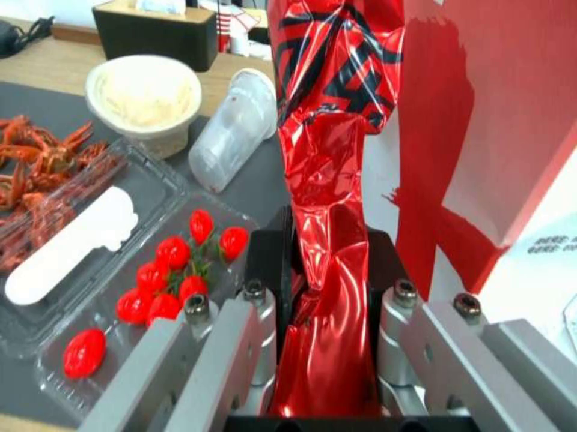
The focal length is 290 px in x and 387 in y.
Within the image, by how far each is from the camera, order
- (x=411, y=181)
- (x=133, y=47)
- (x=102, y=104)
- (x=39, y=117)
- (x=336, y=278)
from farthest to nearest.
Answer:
(x=133, y=47)
(x=39, y=117)
(x=102, y=104)
(x=411, y=181)
(x=336, y=278)

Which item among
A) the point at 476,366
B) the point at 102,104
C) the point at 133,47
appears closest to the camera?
the point at 476,366

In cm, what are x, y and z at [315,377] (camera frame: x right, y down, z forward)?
(0.8, 3.6, 8.7)

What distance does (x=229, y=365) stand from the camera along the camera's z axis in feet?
0.203

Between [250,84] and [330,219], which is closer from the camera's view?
[330,219]

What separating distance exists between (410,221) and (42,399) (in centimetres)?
31.8

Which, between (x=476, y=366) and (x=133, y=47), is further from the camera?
(x=133, y=47)

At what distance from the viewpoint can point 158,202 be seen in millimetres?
354

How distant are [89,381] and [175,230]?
0.451 feet

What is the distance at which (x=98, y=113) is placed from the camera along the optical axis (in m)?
0.378

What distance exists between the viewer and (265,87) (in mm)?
434

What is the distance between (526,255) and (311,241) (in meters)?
0.128

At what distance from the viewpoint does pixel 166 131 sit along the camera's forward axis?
1.203ft

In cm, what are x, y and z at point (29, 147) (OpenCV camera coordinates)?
(-36.2, -7.2, 40.0)

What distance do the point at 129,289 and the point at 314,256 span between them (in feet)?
0.873

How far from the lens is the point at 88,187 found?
0.351 meters

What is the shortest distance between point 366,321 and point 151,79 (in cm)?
51.6

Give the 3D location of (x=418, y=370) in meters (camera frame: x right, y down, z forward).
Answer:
(0.034, 0.031, 0.077)

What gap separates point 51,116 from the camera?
485 mm

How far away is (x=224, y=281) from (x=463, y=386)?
263mm

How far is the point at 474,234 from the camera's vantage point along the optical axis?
15.9 centimetres

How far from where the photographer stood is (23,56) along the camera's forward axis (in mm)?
617

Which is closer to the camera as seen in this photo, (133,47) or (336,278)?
(336,278)
